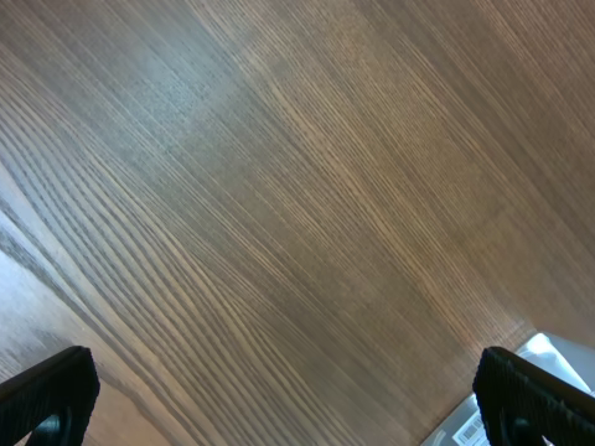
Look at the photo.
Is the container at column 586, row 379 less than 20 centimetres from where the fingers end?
Nope
